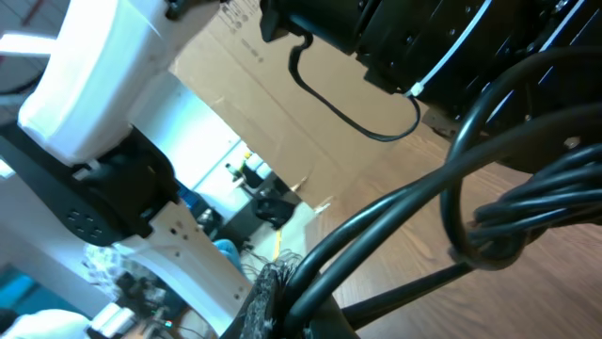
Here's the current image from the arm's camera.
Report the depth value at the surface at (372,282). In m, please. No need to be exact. Looks like 0.54m.
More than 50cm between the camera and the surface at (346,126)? Yep
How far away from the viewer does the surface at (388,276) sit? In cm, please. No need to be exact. Depth: 52cm.
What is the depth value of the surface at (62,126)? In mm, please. 229mm, roughly.
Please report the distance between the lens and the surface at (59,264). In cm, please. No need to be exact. Roughly 352cm from the viewpoint.
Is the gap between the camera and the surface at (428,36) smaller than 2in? Nope
